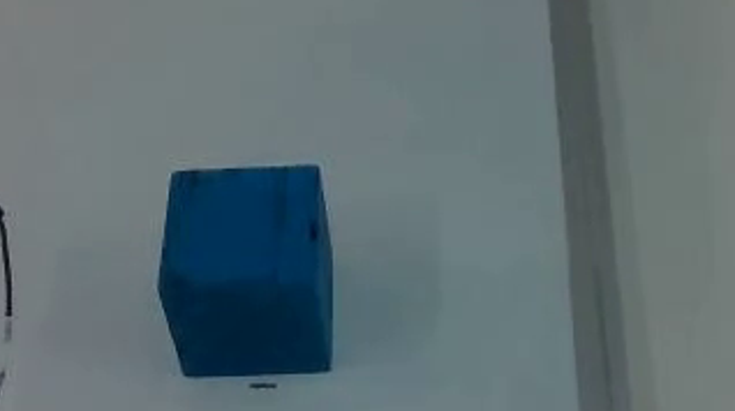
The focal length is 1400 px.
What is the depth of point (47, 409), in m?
0.461
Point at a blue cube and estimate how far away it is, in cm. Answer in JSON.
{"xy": [248, 248], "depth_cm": 43.0}
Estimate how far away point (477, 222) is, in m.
0.502
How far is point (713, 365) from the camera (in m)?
0.462
